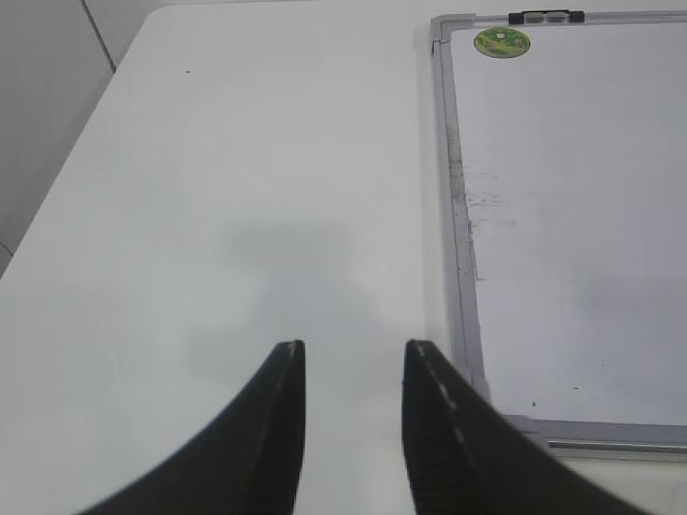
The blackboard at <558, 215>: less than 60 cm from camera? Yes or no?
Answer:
yes
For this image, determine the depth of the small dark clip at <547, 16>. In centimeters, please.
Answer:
about 55.7 cm
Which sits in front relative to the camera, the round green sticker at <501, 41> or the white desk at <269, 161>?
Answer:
the white desk
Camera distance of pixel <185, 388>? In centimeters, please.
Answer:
about 33.8 cm
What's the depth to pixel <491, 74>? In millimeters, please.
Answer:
about 513 mm
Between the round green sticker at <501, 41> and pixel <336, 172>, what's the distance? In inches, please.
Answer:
about 9.5 in
